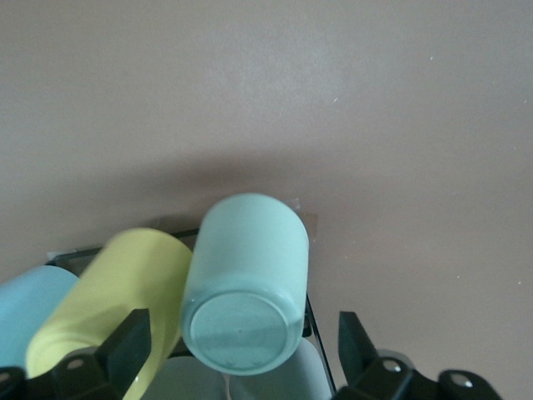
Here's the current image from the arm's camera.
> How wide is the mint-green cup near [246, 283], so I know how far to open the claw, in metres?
Something like 0.063 metres.
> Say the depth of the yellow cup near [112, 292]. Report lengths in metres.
0.169 metres.
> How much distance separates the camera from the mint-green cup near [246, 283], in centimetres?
15.2 centimetres from the camera.
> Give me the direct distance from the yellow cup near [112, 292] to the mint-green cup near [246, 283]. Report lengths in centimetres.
Roughly 7.5 centimetres in a straight line.
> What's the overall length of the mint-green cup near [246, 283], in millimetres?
I'd guess 102 millimetres.
